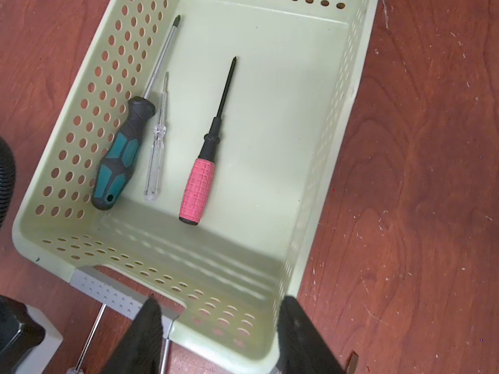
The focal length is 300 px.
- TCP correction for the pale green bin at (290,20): right by 6.4 cm and up by 6.1 cm
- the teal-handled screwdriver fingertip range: 21.2 cm
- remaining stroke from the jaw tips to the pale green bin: 26.7 cm
